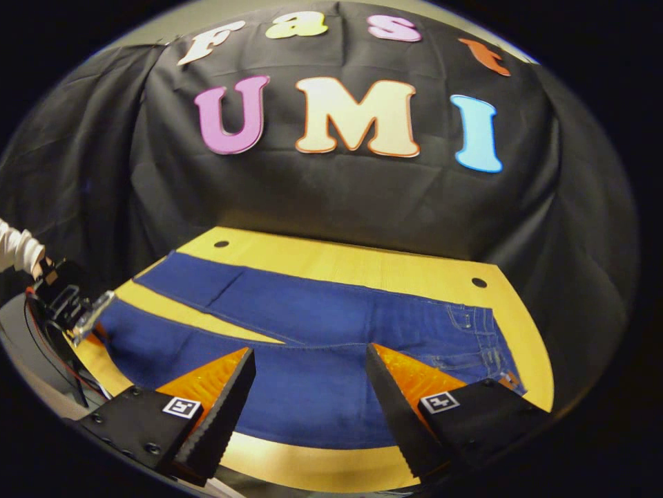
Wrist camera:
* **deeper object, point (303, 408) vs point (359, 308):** point (359, 308)
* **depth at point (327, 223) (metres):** 0.611
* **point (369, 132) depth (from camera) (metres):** 0.470
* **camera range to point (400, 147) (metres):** 0.481
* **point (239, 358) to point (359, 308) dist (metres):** 0.328
